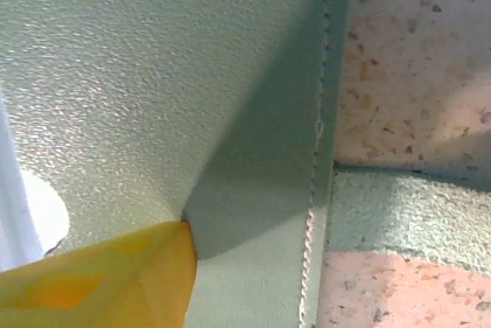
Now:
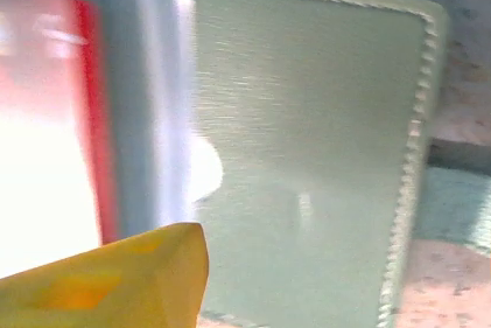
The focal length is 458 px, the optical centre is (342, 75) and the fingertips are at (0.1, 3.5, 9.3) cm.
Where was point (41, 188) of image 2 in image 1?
out of view
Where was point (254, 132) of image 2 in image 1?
[111, 159]
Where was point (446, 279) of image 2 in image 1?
[362, 305]
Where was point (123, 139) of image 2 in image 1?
out of view
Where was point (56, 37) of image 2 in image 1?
out of view
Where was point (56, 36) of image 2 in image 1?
out of view
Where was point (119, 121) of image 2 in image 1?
out of view
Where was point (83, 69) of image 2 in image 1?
out of view
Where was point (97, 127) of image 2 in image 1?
out of view
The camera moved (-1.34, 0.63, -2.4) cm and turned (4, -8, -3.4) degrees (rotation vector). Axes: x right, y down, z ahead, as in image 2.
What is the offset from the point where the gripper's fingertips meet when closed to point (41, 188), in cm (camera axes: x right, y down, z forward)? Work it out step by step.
Same point in image 1: out of view, so can't triangulate
Depth by eye ≈ 12.2 cm
Right of the camera = (x − centre x) × depth / focal length = (41 − 342) × 12.2 / 458 = -8.0 cm
Down from the camera = (y − centre y) × depth / focal length = (188 − 75) × 12.2 / 458 = 3.0 cm
From the fingertips = (right, down, depth) − fingertips = (-8.0, 3.0, 12.2) − (0.1, 3.5, 9.3) = (-8.1, -0.5, 2.9) cm
Would closing now pinch that exact spot? no
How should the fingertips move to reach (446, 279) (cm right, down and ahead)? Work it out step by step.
Same point in image 1: (362, 305)
Lens distortion: small
With the camera's turn undone = (362, 305) rotated by (-4, 8, 3.4) degrees = (413, 353)
Disparity in y = 353 − 279 = 74 px
Pixels from centre = 353 − 75 = 278 px
Depth = (focal length × move down − pixels from centre × move ahead) / disparity = (458 × 0.63 − 278 × (-2.4)) / 74 = (288.54 − (-667.2)) / 74 = 955.74 / 74 = 12.9 cm
Right of the camera = (x − centre x) × depth / focal length = (446 − 342) × 12.9 / 458 = 2.9 cm
Down from the camera = (y − centre y) × depth / focal length = (279 − 75) × 12.9 / 458 = 5.7 cm
From the fingertips = (right, down, depth) − fingertips = (2.9, 5.7, 12.9) − (0.1, 3.5, 9.3) = (2.8, 2.2, 3.6) cm
Would closing now pinch that exact spot? no
